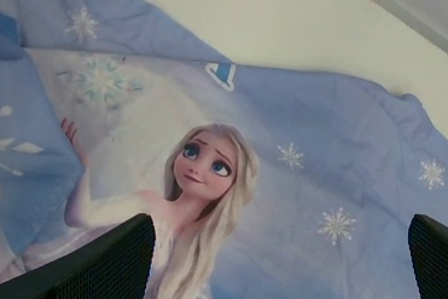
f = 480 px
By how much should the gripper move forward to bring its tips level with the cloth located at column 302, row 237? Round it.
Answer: 7 in
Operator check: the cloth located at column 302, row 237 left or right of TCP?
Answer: Right
